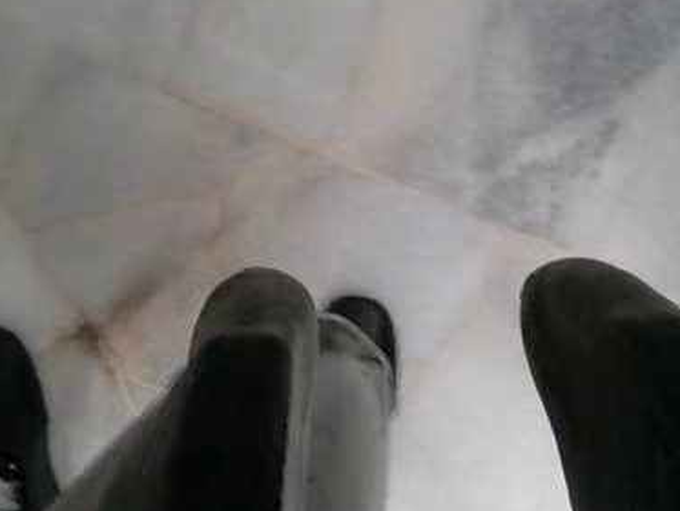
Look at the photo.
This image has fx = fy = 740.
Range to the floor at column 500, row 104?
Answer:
It's 60.7 cm away.
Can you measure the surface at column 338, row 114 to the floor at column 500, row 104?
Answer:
Best guess: 13.3 cm.
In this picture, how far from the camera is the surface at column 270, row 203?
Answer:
Looks like 61.3 cm.
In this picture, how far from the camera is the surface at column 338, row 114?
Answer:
Its depth is about 61.2 cm.
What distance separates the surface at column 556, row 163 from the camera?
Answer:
It's roughly 60.5 cm from the lens.
